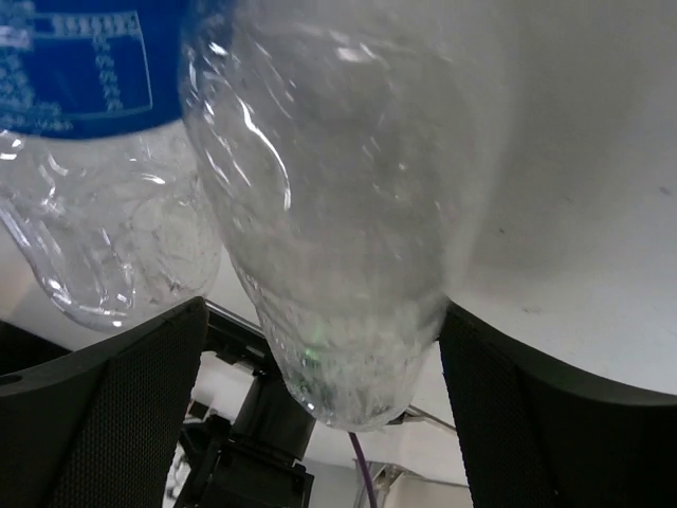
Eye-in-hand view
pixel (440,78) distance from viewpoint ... 10.3 cm
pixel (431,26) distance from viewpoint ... 9.4 cm
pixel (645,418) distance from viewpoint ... 4.6 cm
